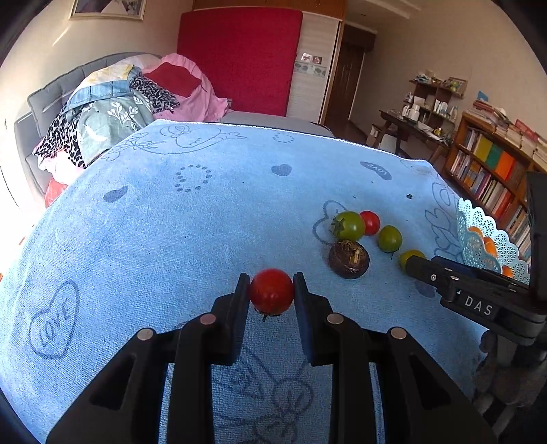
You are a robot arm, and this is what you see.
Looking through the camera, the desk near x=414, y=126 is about 151 centimeters away.
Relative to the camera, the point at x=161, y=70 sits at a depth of 119 centimeters.
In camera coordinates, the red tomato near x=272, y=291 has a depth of 11 centimeters.
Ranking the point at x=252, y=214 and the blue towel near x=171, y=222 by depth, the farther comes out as the point at x=252, y=214.
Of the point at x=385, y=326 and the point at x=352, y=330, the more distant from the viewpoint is the point at x=385, y=326.
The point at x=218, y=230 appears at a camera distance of 20 centimeters.
